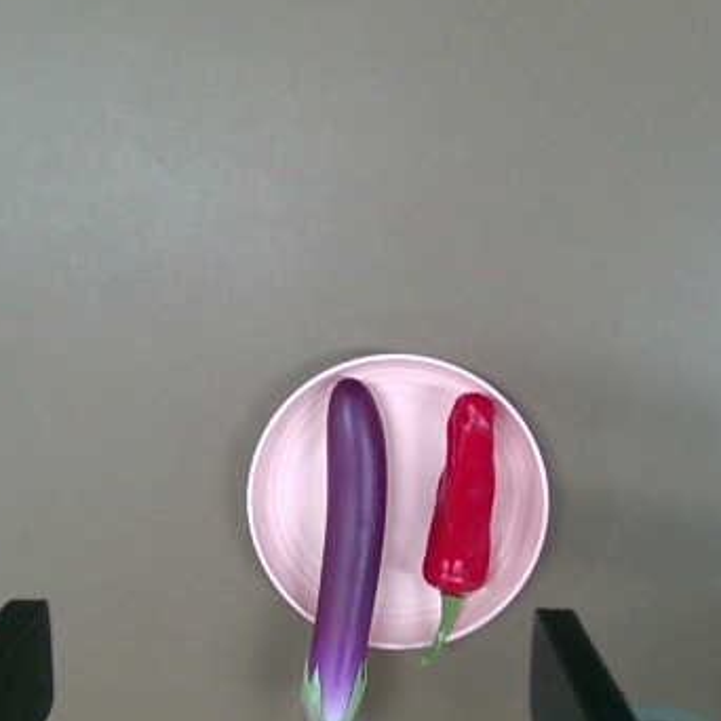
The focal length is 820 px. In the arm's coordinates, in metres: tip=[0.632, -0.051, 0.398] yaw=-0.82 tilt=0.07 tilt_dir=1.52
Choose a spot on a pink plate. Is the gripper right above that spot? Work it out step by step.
Pink plate: pixel (414, 388)
Going straight down, the gripper lands at: (358, 425)
Offset right in the image ≈ 0.037 m
Offset up in the image ≈ 0.019 m
Image right, in the arm's axes = (cos(yaw), sin(yaw)) = (cos(-0.82), sin(-0.82)) = (0.682, -0.731)
Image up, in the arm's axes = (-sin(yaw), cos(yaw)) = (0.731, 0.682)
Move = offset right × image right + offset up × image up = 0.037 × (0.682, -0.731) + 0.019 × (0.731, 0.682) = (0.039, -0.014) m
Target = tip + move = (0.632, -0.051) + (0.039, -0.014) = (0.671, -0.065) m
Length of the move = √(0.039² + (-0.014)²) = 0.041 m
Lined up (within 0.02 m)? 0.041 ≥ 0.02, so no
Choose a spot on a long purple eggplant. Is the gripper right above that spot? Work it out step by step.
Long purple eggplant: pixel (359, 462)
Going straight down, the gripper lands at: (358, 425)
Offset right in the image ≈ 0.000 m
Offset up in the image ≈ -0.023 m
Image right, in the arm's axes = (cos(yaw), sin(yaw)) = (cos(-0.82), sin(-0.82)) = (0.682, -0.731)
Image up, in the arm's axes = (-sin(yaw), cos(yaw)) = (0.731, 0.682)
Move = offset right × image right + offset up × image up = 0.000 × (0.682, -0.731) + (-0.023) × (0.731, 0.682) = (-0.017, -0.016) m
Target = tip + move = (0.632, -0.051) + (-0.017, -0.016) = (0.615, -0.067) m
Length of the move = √((-0.017)² + (-0.016)²) = 0.023 m
Lined up (within 0.02 m)? 0.023 ≥ 0.02, so no
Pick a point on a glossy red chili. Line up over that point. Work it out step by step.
Glossy red chili: pixel (456, 559)
Going straight down, the gripper lands at: (358, 425)
Offset right in the image ≈ 0.060 m
Offset up in the image ≈ -0.086 m
Image right, in the arm's axes = (cos(yaw), sin(yaw)) = (cos(-0.82), sin(-0.82)) = (0.682, -0.731)
Image up, in the arm's axes = (-sin(yaw), cos(yaw)) = (0.731, 0.682)
Move = offset right × image right + offset up × image up = 0.060 × (0.682, -0.731) + (-0.086) × (0.731, 0.682) = (-0.022, -0.103) m
Target = tip + move = (0.632, -0.051) + (-0.022, -0.103) = (0.610, -0.154) m
Length of the move = √((-0.022)² + (-0.103)²) = 0.105 m
Lined up before moving (within 0.02 m)? 0.105 ≥ 0.02, so no
